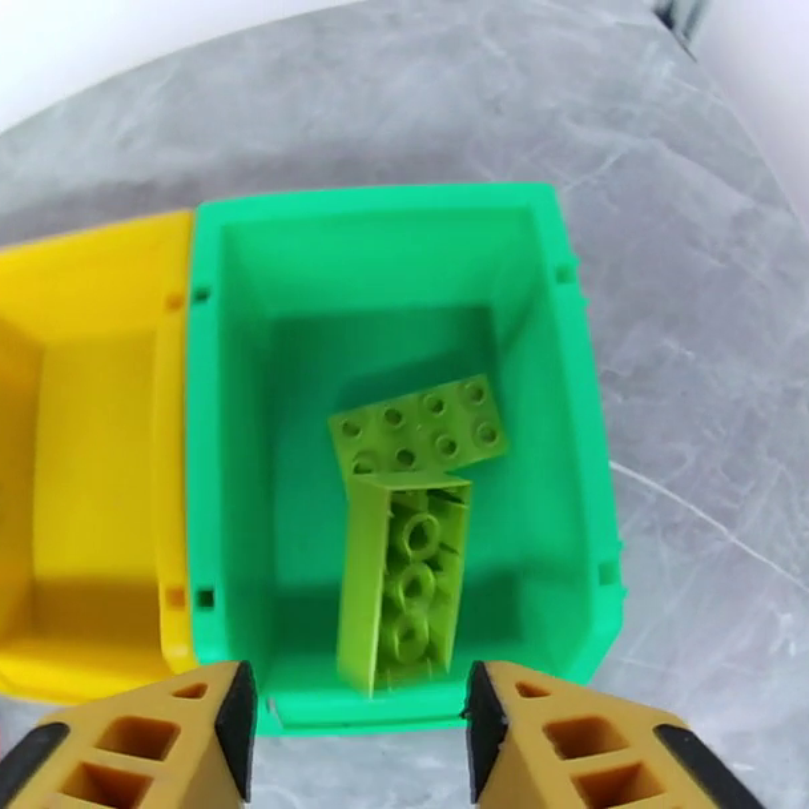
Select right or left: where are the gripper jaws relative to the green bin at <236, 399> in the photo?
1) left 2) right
2) right

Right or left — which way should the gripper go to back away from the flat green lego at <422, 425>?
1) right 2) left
2) left

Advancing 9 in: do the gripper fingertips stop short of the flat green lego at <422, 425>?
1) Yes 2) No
2) No

